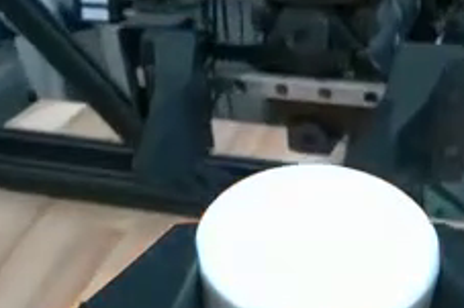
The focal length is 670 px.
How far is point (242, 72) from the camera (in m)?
0.301
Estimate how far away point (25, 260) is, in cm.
44.1
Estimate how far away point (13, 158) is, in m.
0.538
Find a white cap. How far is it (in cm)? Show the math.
Pixel: (317, 241)
Opposite edges: (205, 286), (432, 286)
Size in pixels = 432 − 205 = 227 px
Physical size ≈ 3.1 cm
Depth = focal length × physical size / size in pixels = 670 × 3.1 / 227 = 9.1 cm
